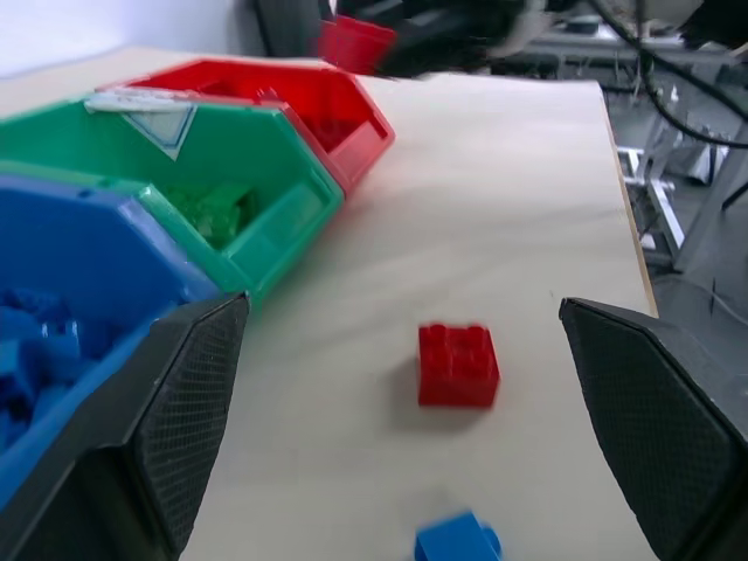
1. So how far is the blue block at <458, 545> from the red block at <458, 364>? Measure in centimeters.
approx 7.4 cm
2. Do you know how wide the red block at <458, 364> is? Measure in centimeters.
My estimate is 3.2 cm.
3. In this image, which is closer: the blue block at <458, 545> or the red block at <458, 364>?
The blue block sits closer.
